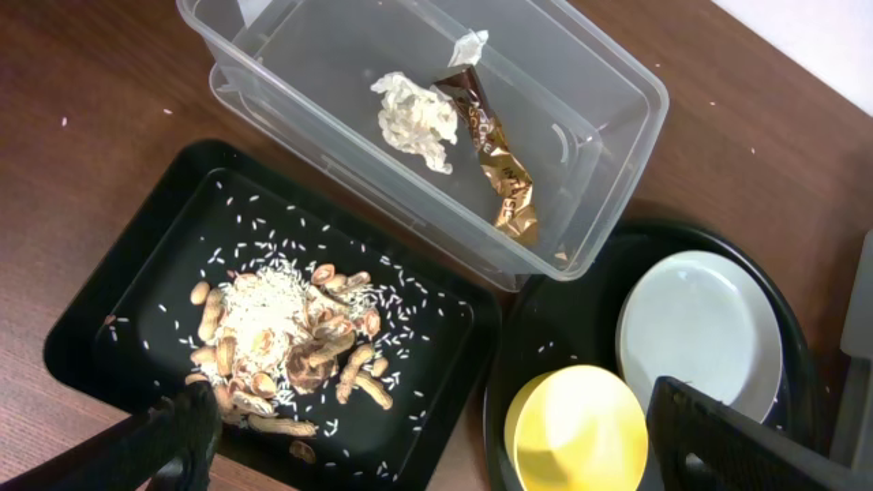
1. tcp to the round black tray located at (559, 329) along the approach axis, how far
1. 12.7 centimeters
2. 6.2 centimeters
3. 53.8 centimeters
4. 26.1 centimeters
4
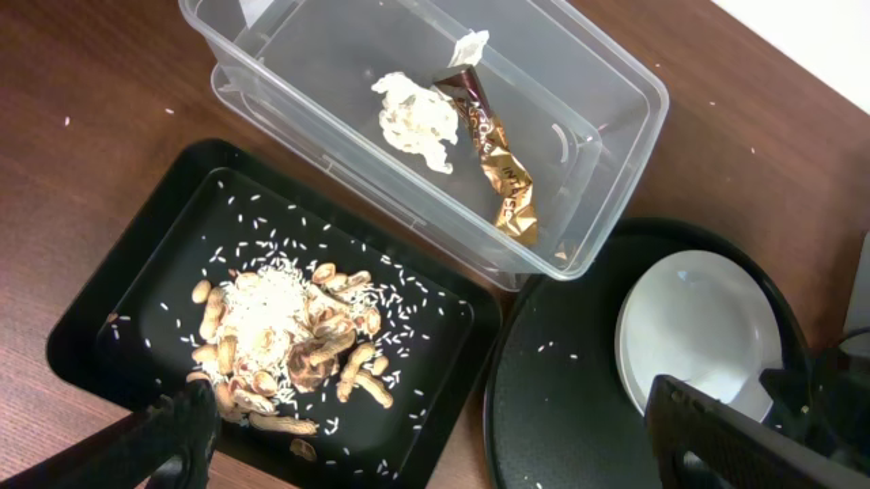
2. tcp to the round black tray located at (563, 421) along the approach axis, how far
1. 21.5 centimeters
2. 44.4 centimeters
1
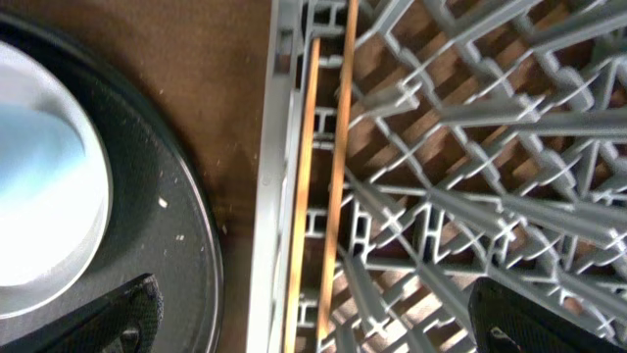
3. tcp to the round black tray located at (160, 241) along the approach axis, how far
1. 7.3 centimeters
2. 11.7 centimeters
2
